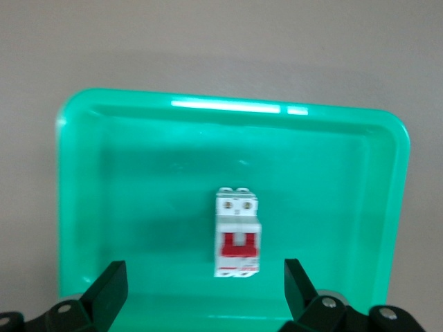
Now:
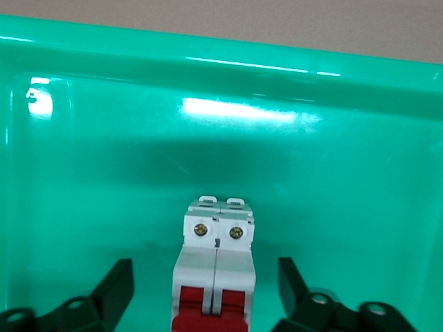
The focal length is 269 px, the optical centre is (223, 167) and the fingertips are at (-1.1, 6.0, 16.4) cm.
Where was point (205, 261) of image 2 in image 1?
[233, 220]
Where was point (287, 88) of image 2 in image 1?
[269, 121]
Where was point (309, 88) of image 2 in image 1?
[282, 121]
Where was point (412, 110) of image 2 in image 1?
[342, 130]
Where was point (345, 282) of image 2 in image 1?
[312, 235]
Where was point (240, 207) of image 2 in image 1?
[247, 192]
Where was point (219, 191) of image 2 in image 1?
[232, 184]
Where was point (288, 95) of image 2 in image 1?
[270, 124]
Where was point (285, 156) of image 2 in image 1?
[271, 160]
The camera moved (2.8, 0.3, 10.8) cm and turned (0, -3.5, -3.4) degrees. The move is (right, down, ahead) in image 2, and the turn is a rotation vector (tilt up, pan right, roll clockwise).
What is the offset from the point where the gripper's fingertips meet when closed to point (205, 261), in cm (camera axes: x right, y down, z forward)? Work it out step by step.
In image 1: (233, 220)
Lens distortion: small
Without the rotation = (233, 220) rotated by (0, 3.5, 3.4) degrees = (246, 221)
Parallax in x = 246 − 205 = 41 px
Pixels from centre = 246 − 223 = 23 px
Depth = (focal length × move right − pixels from centre × move ahead) / parallax = (269 × 2.8 − 23 × 10.8) / 41 = (753.2 − 248.4) / 41 = 504.8 / 41 = 12.3 cm
Right of the camera = (x − centre x) × depth / focal length = (205 − 223) × 12.3 / 269 = -0.8 cm
Down from the camera = (y − centre y) × depth / focal length = (261 − 167) × 12.3 / 269 = 4.3 cm
Offset = (right, down, depth) − fingertips = (-0.8, 4.3, 12.3) − (-1.1, 6.0, 16.4) = (0.3, -1.7, -4.1) cm
Would the fingertips close on that exact spot? no
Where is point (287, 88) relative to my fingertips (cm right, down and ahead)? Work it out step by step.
In image 1: (269, 121)
Lens distortion: small
Without the rotation = (269, 121) rotated by (0, 3.5, 3.4) degrees = (289, 124)
Parallax in y = 124 − 88 = 36 px
Pixels from centre = 124 − 167 = -43 px
Depth = (focal length × move down − pixels from centre × move ahead) / parallax = (269 × 0.3 − (-43) × 10.8) / 36 = (80.7 − (-464.4)) / 36 = 545.1 / 36 = 15.1 cm
Right of the camera = (x − centre x) × depth / focal length = (287 − 223) × 15.1 / 269 = 3.6 cm
Down from the camera = (y − centre y) × depth / focal length = (88 − 167) × 15.1 / 269 = -4.4 cm
Offset = (right, down, depth) − fingertips = (3.6, -4.4, 15.1) − (-1.1, 6.0, 16.4) = (4.7, -10.4, -1.3) cm
Would the fingertips close on that exact spot? no
